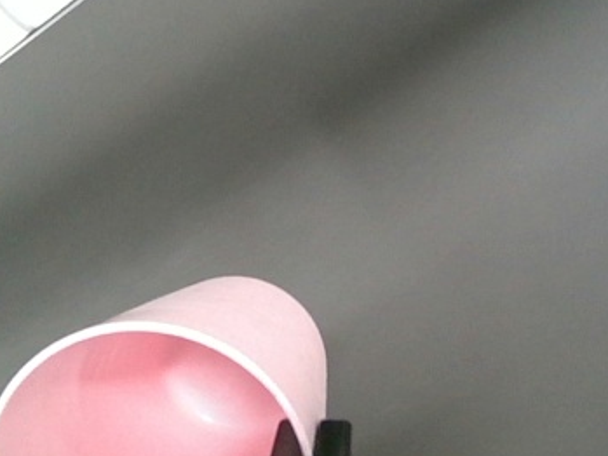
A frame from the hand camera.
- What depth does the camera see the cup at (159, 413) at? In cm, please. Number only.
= 21.4
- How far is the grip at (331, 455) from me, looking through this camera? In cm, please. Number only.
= 14.2
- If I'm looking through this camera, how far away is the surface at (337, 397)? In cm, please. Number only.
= 54.0
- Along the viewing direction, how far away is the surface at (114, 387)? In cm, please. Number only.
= 20.1
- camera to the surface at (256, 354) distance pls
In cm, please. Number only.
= 15.0
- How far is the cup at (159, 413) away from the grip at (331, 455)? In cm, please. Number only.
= 8.9
